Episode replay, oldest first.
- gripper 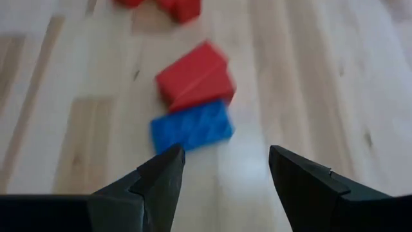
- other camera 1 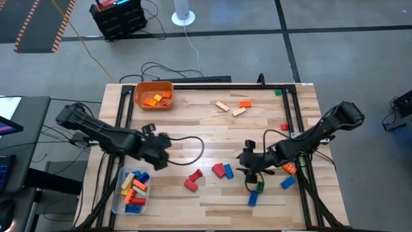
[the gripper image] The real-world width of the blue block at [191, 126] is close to 1.3 inches.
